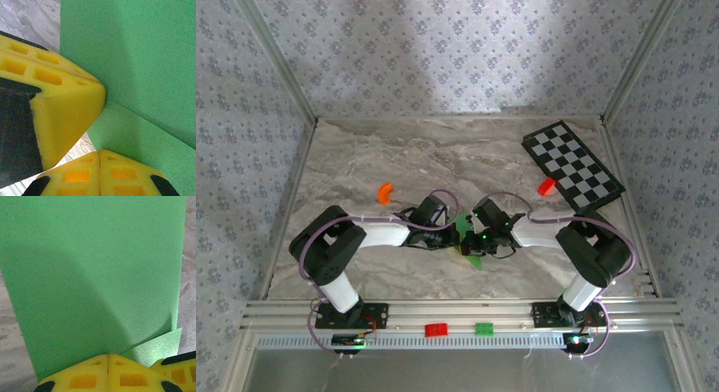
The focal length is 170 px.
The sheet located at (90, 278) is the target. How far do I shift sideways and vertically to align? Answer in a sentence.
I'd say 0.8 centimetres left and 4.8 centimetres up.
